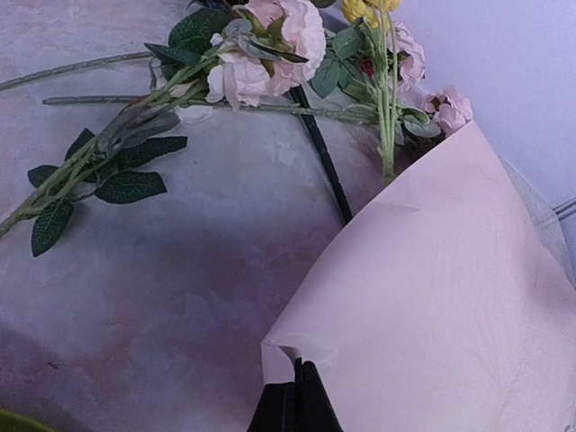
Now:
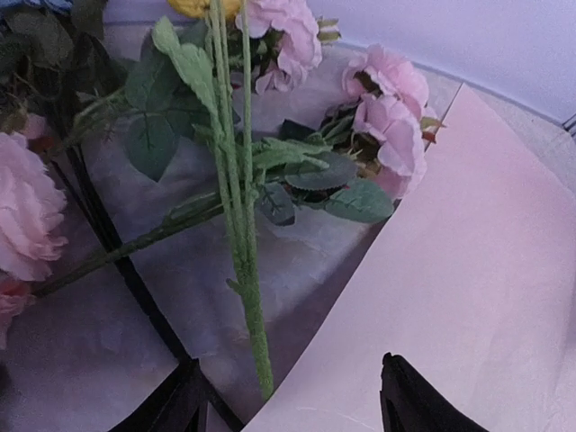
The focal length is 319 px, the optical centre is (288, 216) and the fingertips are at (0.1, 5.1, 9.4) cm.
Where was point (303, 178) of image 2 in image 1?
[413, 126]
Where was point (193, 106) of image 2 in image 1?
[352, 70]
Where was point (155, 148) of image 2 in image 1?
[326, 81]
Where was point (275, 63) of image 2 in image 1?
[398, 71]
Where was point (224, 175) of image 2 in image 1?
[381, 102]
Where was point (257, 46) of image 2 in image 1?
[392, 57]
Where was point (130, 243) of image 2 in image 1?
[316, 110]
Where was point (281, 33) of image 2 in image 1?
[406, 56]
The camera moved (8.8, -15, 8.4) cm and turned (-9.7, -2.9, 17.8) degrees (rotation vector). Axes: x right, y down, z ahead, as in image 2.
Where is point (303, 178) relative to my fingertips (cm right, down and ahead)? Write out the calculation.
Same point in image 1: (413, 126)
Lens distortion: too large to triangulate
Depth ≈ 17.8 cm
Right of the camera = (x - centre x) · depth / focal length = (303 - 288) · 17.8 / 319 = 0.8 cm
Down from the camera = (y - centre y) · depth / focal length = (178 - 216) · 17.8 / 319 = -2.1 cm
Offset = (right, down, depth) - fingertips = (0.8, -2.1, 17.8) - (0.1, 5.1, 9.4) = (0.7, -7.2, 8.4) cm
Between the fingers? no
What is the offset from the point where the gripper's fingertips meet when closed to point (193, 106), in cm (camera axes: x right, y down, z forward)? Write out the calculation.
Same point in image 1: (352, 70)
Lens distortion: too large to triangulate
Depth ≈ 18.2 cm
Right of the camera ≈ -5.8 cm
Down from the camera ≈ -6.8 cm
Offset = (right, down, depth) - fingertips = (-5.8, -6.8, 18.2) - (0.1, 5.1, 9.4) = (-5.9, -11.9, 8.8) cm
Between the fingers? no
